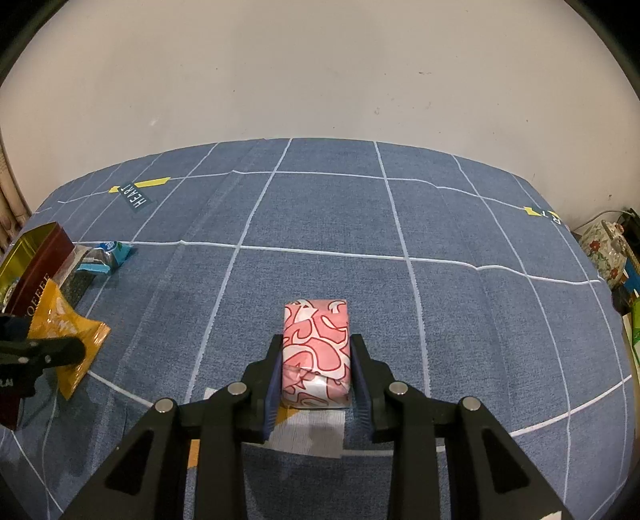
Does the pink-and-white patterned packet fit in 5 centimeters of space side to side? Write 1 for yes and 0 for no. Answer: 1
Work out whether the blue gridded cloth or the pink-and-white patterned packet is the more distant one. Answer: blue gridded cloth
